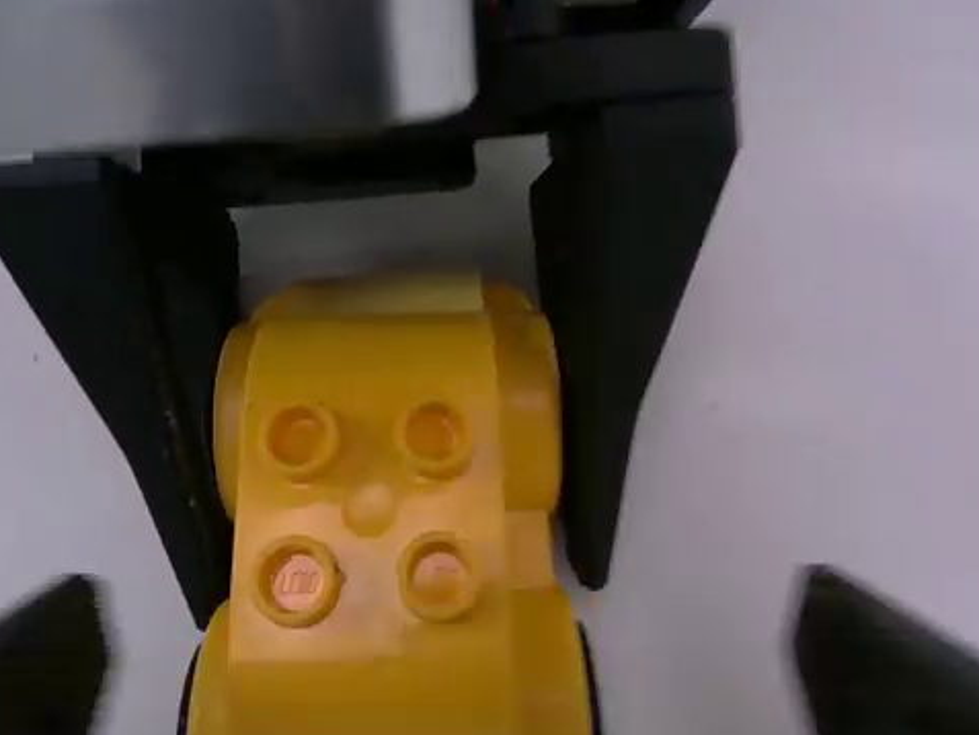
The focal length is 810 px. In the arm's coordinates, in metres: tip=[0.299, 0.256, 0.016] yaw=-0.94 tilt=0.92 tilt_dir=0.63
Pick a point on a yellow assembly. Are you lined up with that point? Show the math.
Yellow assembly: pixel (368, 510)
Where the gripper would land if lowered vertically: (447, 617)
Gap right in the picture ≈ -0.010 m
Gap up in the picture ≈ 0.013 m
Picture right, in the arm's axes = (cos(yaw), sin(yaw)) = (cos(-0.94), sin(-0.94)) = (0.590, -0.808)
Picture up, in the arm's axes = (-sin(yaw), cos(yaw)) = (0.808, 0.590)
Move = gap right × picture right + gap up × picture up = -0.010 × (0.590, -0.808) + 0.013 × (0.808, 0.590) = (0.005, 0.016) m
Target = tip + move = (0.299, 0.256) + (0.005, 0.016) = (0.304, 0.272) m
Length of the move = √(0.005² + 0.016²) = 0.017 m
Lined up (within 0.02 m)? 0.017 < 0.02, so yes
